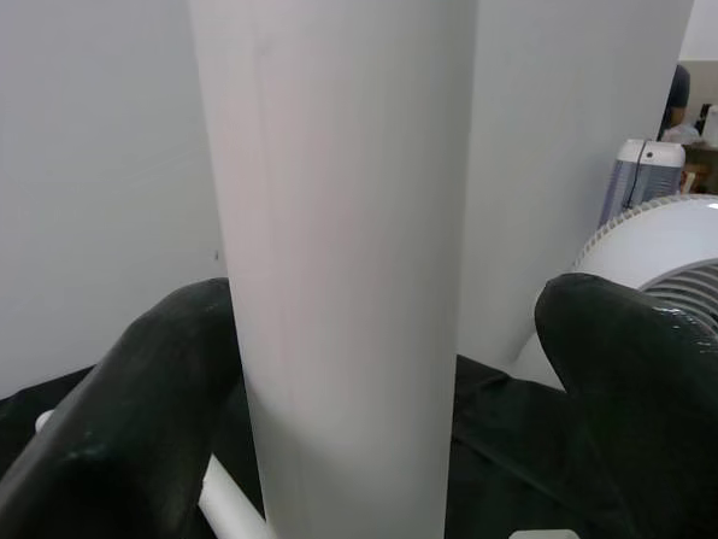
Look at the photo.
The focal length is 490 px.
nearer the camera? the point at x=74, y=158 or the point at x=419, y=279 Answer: The point at x=419, y=279.
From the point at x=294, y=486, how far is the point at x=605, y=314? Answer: About 5.8 cm.
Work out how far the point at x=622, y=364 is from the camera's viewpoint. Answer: About 7.2 cm.
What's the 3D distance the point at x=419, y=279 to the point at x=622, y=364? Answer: About 3.4 cm.
